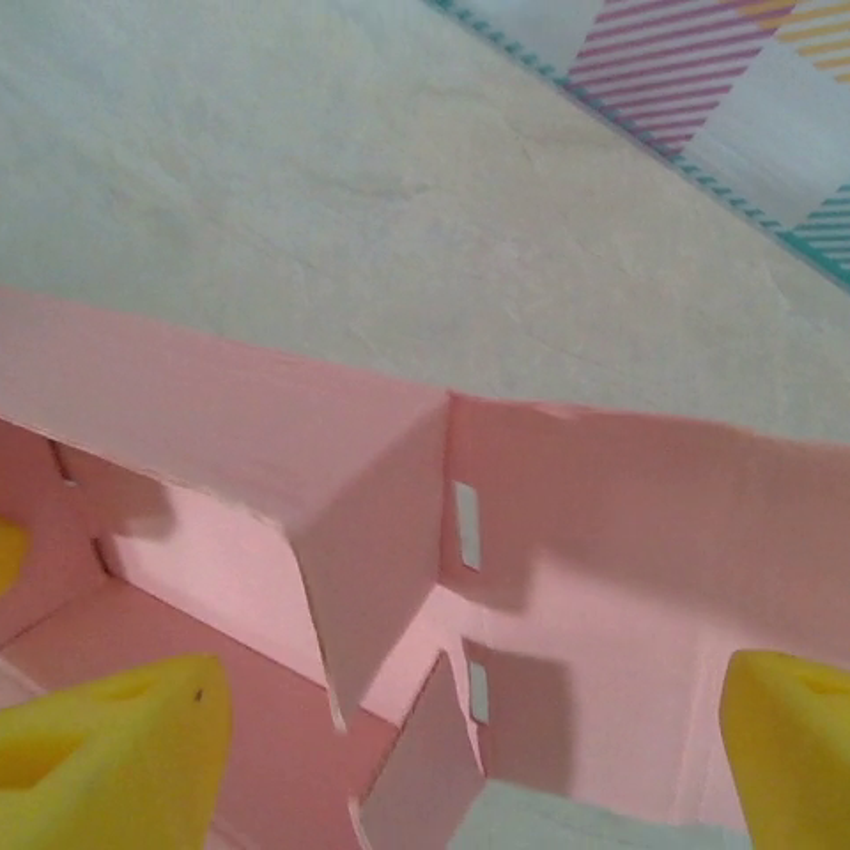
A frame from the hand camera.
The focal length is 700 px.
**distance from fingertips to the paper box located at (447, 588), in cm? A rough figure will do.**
Approximately 4cm.

